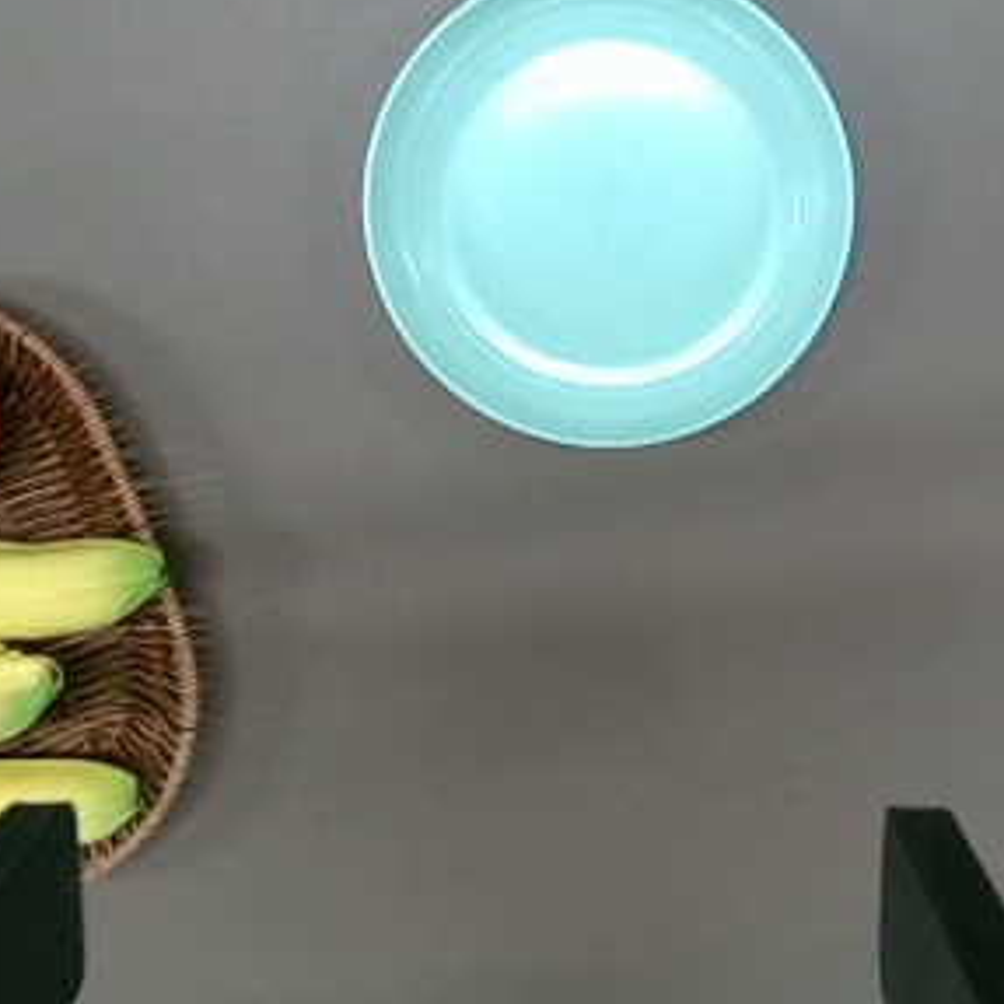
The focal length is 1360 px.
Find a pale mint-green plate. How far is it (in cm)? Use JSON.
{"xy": [610, 176], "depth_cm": 56.4}
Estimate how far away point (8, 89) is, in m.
0.578
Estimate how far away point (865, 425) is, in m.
0.576
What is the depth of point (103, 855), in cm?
59.0
